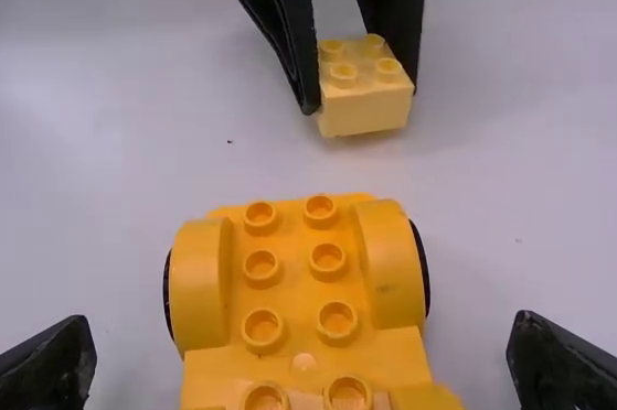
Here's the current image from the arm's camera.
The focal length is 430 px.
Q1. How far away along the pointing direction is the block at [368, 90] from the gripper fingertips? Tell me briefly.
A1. Something like 8.0 cm.

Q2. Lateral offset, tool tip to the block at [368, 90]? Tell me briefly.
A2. About 2.3 cm to the right, I think.

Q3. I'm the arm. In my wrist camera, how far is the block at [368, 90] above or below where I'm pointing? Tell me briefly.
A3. 3.4 cm up.

